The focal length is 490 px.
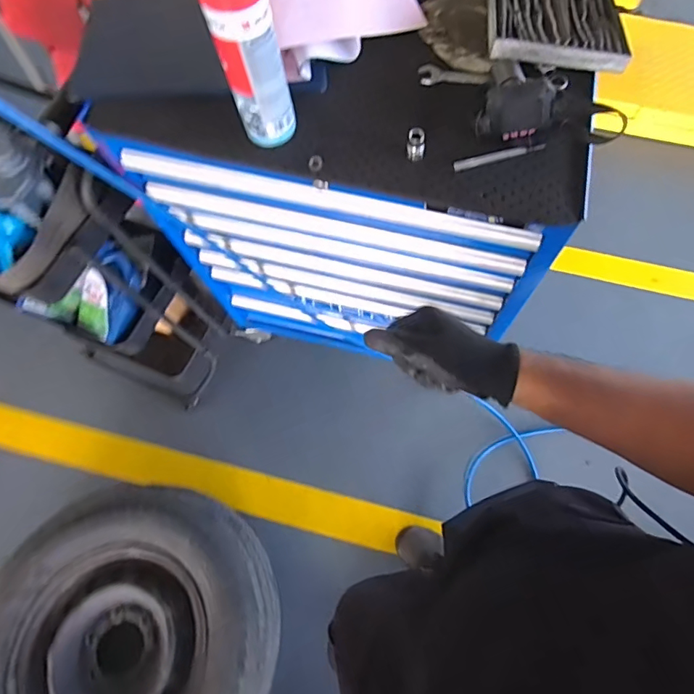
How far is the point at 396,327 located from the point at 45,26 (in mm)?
1294

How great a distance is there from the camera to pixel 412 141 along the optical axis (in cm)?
58.4

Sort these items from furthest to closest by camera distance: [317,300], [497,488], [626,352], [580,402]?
[626,352]
[497,488]
[317,300]
[580,402]

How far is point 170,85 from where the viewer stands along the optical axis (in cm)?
68.0

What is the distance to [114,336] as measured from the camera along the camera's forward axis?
111.8 cm

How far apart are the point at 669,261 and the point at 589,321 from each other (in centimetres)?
75.0

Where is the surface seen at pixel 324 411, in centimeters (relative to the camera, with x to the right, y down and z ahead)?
(-6.3, 19.0, 154.9)

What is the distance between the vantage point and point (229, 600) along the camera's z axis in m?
1.222

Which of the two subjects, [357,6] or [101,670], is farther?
[101,670]

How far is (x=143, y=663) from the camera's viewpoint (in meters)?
1.228

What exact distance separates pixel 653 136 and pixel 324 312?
1641mm

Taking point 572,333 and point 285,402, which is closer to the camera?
point 285,402

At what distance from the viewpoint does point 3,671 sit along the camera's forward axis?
1210 millimetres

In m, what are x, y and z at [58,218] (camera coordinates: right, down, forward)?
(-0.469, -0.215, 0.817)

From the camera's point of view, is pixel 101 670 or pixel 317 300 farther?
pixel 101 670

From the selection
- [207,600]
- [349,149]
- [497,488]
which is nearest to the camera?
[349,149]

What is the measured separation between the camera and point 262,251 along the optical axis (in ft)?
3.115

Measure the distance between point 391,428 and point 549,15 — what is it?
112.3 centimetres

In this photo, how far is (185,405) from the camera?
5.057 ft

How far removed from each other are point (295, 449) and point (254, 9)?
1.303 meters

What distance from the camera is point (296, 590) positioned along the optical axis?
1384 mm

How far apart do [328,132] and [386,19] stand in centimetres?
22.0

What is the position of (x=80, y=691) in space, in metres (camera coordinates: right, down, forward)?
(-0.580, 0.747, 1.233)
